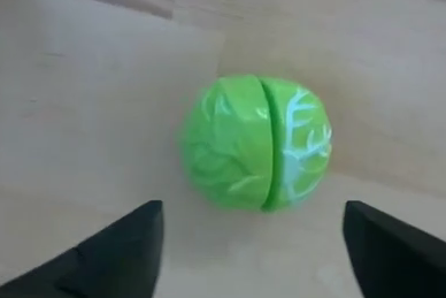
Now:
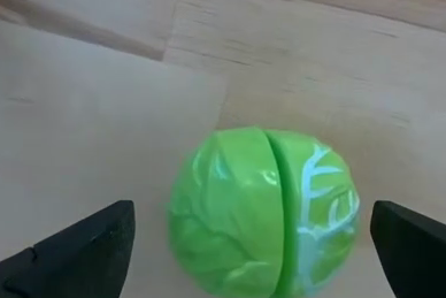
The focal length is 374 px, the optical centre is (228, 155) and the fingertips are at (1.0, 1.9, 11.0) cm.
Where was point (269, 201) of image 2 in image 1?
[262, 130]
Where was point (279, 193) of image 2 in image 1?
[269, 124]
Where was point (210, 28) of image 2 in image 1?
out of view
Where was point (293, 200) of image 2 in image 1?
[280, 129]
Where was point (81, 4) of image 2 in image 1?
out of view
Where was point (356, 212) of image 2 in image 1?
[329, 140]
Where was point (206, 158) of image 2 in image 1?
[212, 99]
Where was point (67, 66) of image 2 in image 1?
[89, 24]
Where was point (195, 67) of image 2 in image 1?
[199, 24]
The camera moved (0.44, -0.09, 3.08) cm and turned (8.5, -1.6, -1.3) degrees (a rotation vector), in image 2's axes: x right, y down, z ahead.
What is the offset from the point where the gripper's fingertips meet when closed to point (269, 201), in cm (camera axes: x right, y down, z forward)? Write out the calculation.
In image 1: (262, 130)
Lens distortion: small, but the parallax is too slight for a reliable depth
Depth by eye ~ 9.4 cm
Right of the camera = (x - centre x) * depth / focal length = (269 - 228) * 9.4 / 374 = 1.0 cm
Down from the camera = (y - centre y) * depth / focal length = (201 - 155) * 9.4 / 374 = 1.2 cm
From the fingertips = (right, down, depth) - fingertips = (1.0, 1.2, 9.4) - (1.0, 1.9, 11.0) = (0.0, -0.7, -1.6) cm
Between the fingers? maybe
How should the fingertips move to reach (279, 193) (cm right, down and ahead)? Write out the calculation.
In image 1: (269, 124)
Lens distortion: small
Without the rotation = (269, 124) rotated by (-8.5, 1.6, 1.3) degrees = (280, 181)
Parallax in y = 181 - 193 = -12 px
Pixels from centre = 181 - 155 = 26 px
Depth = (focal length * move down - pixels from centre * move ahead) / parallax = (374 * (-0.09) - 26 * 3.08) / (-12) = (-33.66 - 80.08) / (-12) = -113.74 / (-12) = 9.5 cm
Right of the camera = (x - centre x) * depth / focal length = (279 - 228) * 9.5 / 374 = 1.3 cm
Down from the camera = (y - centre y) * depth / focal length = (193 - 155) * 9.5 / 374 = 1.0 cm
From the fingertips = (right, down, depth) - fingertips = (1.3, 1.0, 9.5) - (1.0, 1.9, 11.0) = (0.3, -0.9, -1.5) cm
Between the fingers? maybe
